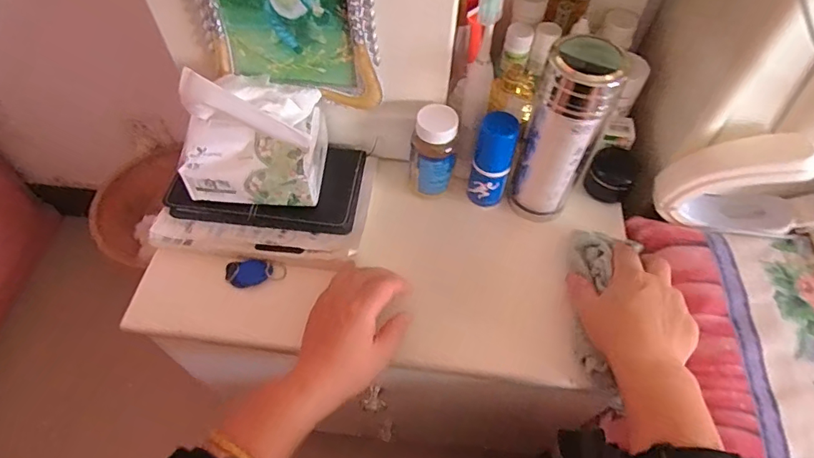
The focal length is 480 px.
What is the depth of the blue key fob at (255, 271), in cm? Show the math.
Edges: (224, 278), (285, 266)
Physical size: about 6.0 cm
Size in pixels = sqrt((285 - 224)^2 + (278 - 266)^2) = 62 px
Depth = focal length * physical size / size in pixels = 480 * 6.0 / 62 = 46.5 cm
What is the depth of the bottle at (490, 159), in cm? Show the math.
Edges: (503, 112), (480, 206)
Physical size: about 9.7 cm
Size in pixels = sqrt((503 - 480)^2 + (206 - 112)^2) = 97 px
Depth = focal length * physical size / size in pixels = 480 * 9.7 / 97 = 48.0 cm
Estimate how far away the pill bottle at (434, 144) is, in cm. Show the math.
Edges: (438, 103), (428, 195)
Physical size: about 9.2 cm
Size in pixels = sqrt((438 - 428)^2 + (195 - 103)^2) = 93 px
Depth = focal length * physical size / size in pixels = 480 * 9.2 / 93 = 47.5 cm
